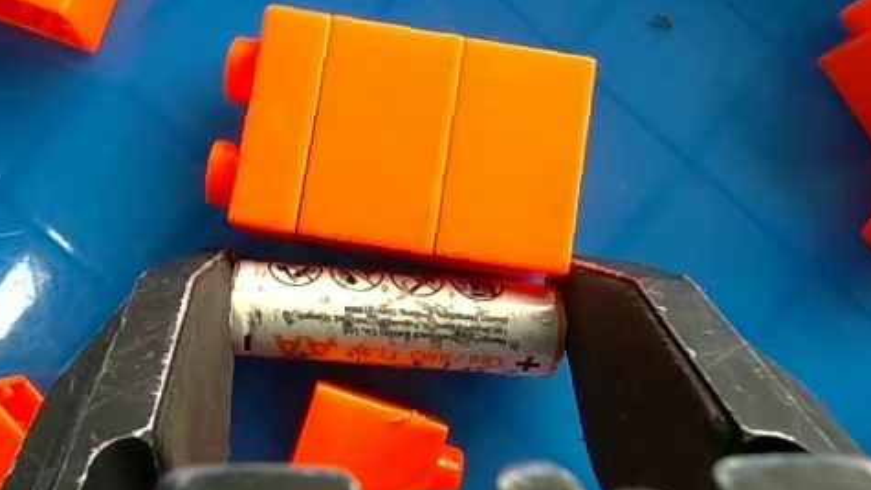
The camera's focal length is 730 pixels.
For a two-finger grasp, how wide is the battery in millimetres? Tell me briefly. That'd be about 13 mm.
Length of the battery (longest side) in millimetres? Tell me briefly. I make the battery about 45 mm.
